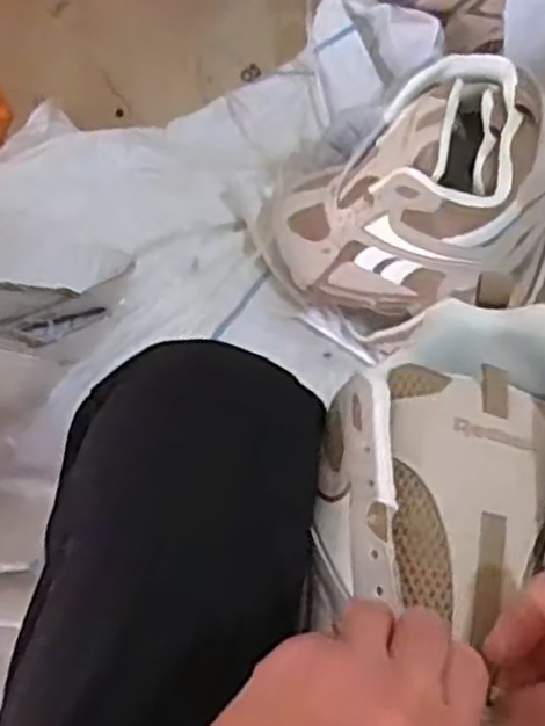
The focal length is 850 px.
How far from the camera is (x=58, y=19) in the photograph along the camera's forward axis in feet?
3.142

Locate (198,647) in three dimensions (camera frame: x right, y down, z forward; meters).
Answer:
(-0.024, 0.098, 0.300)

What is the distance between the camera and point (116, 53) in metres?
0.940

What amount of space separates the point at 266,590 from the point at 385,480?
60mm

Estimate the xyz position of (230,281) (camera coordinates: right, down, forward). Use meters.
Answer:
(-0.035, -0.072, 0.750)

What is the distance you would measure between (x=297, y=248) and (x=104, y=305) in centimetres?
16.5

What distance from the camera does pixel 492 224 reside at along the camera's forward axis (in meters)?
0.556

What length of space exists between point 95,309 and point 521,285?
0.320 metres

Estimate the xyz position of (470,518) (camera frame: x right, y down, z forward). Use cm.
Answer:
(7.6, 5.9, 31.9)

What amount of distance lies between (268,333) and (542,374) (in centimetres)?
36.1

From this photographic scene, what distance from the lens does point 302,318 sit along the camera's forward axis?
739mm

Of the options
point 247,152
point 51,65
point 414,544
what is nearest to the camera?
point 414,544

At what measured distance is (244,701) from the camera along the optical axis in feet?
0.827

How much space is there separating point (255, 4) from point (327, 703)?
2.920 feet

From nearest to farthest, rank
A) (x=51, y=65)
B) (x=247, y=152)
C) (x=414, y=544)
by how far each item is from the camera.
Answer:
(x=414, y=544), (x=247, y=152), (x=51, y=65)

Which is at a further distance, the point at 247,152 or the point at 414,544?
the point at 247,152

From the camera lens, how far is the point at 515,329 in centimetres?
38.9

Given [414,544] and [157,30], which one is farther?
[157,30]

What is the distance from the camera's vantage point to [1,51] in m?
0.942

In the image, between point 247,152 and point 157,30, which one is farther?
point 157,30

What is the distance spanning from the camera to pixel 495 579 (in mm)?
312

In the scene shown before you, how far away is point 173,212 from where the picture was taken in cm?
76.2

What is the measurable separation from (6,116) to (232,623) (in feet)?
2.444
